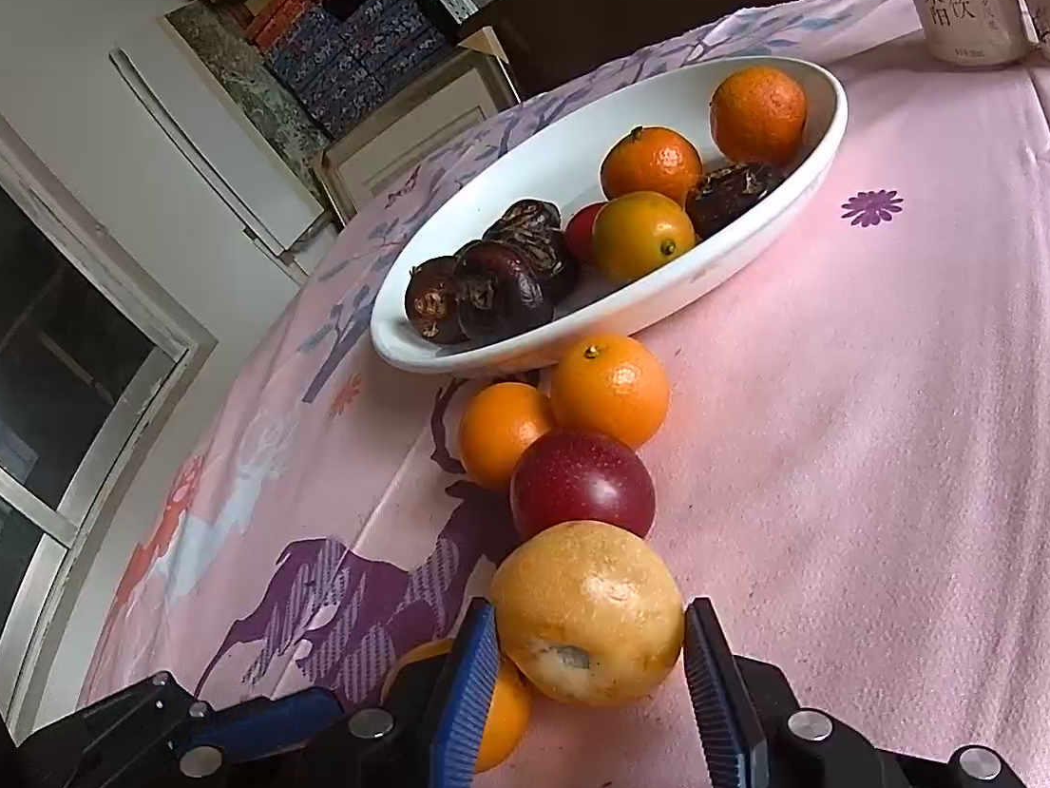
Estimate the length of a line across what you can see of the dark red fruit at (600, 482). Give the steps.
Real size ~ 3.7 cm
Edges: (510, 485), (651, 481)
Size in the image = sqrt((651 - 510)**2 + (485 - 481)**2) = 141 px
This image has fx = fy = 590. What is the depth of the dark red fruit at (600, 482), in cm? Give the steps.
Distance = focal length * real size / size in the image = 590 * 3.7 / 141 = 15.5 cm
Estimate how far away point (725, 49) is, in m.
0.373
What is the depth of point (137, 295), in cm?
106.8
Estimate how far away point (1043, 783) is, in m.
0.074
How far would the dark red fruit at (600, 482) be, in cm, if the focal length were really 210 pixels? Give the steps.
Distance = focal length * real size / size in the image = 210 * 3.7 / 141 = 5.5 cm
